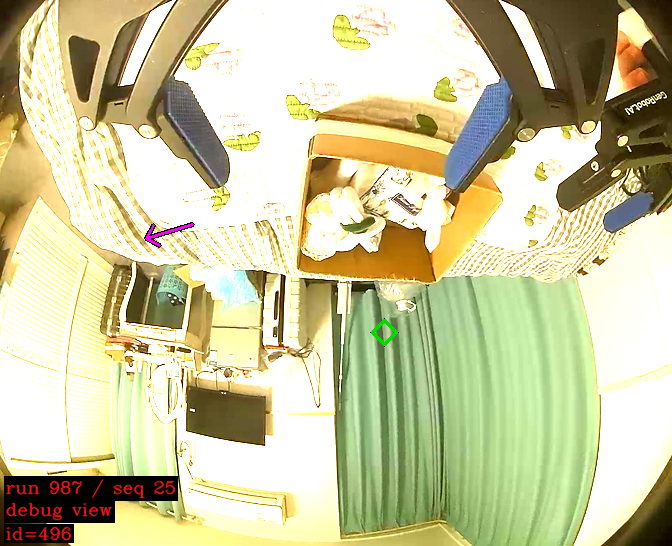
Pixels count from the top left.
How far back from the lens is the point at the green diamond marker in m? 2.16 m.
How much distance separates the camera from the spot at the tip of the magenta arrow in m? 0.35 m.
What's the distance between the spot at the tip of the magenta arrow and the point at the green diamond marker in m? 2.06 m.
